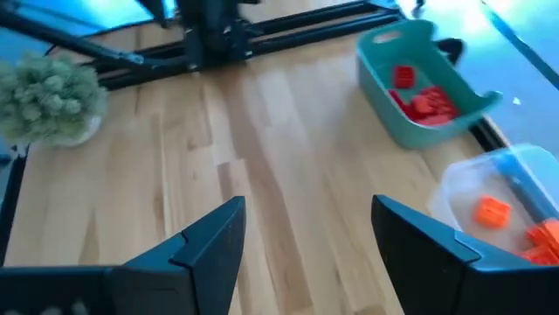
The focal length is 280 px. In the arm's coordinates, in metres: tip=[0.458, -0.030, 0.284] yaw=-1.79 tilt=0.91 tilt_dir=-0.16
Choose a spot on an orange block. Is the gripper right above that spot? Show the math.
Orange block: at (492, 217)
Spot straight below the gripper: (310, 292)
Error right in the image ≈ 0.237 m
Error up in the image ≈ 0.084 m
Image right, in the arm's axes = (cos(yaw), sin(yaw)) = (cos(-1.79), sin(-1.79)) = (-0.217, -0.976)
Image up, in the arm's axes = (-sin(yaw), cos(yaw)) = (0.976, -0.217)
Move = error right * image right + error up * image up = 0.237 * (-0.217, -0.976) + 0.084 * (0.976, -0.217) = (0.031, -0.250) m
Goal = tip + move = (0.458, -0.030) + (0.031, -0.250) = (0.489, -0.280) m
Distance to move = sqrt(0.031^2 + (-0.250)^2) = 0.252 m
Lined up (within 0.02 m)? 0.252 >= 0.02, so no
